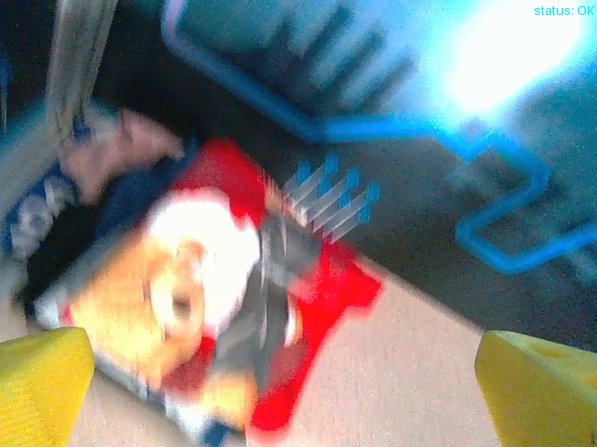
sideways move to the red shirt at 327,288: 4 centimetres right
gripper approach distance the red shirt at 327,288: 23 centimetres
